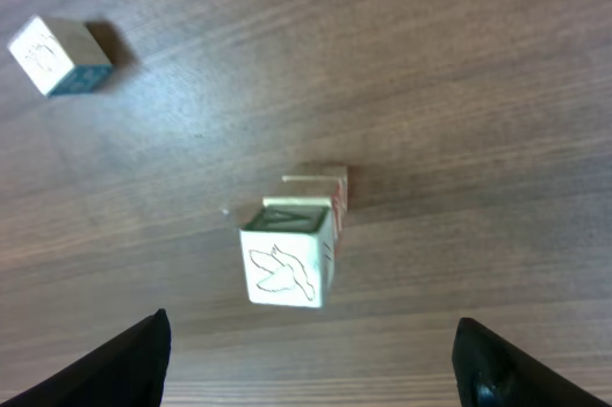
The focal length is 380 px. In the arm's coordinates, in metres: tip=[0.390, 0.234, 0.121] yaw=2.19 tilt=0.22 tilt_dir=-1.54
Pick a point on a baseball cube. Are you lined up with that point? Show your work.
Baseball cube: at (54, 46)
Going straight down, the gripper lands at: (342, 235)
Error right in the picture ≈ -0.161 m
Error up in the picture ≈ 0.078 m
Picture right, in the arm's axes = (cos(yaw), sin(yaw)) = (cos(2.19), sin(2.19)) = (-0.580, 0.814)
Picture up, in the arm's axes = (-sin(yaw), cos(yaw)) = (-0.814, -0.580)
Move = error right · picture right + error up · picture up = -0.161 · (-0.580, 0.814) + 0.078 · (-0.814, -0.580) = (0.030, -0.176) m
Goal = tip + move = (0.390, 0.234) + (0.030, -0.176) = (0.420, 0.058) m
Distance to move = √(0.030² + (-0.176)²) = 0.179 m
Lined up (within 0.02 m)? 0.179 ≥ 0.02, so no
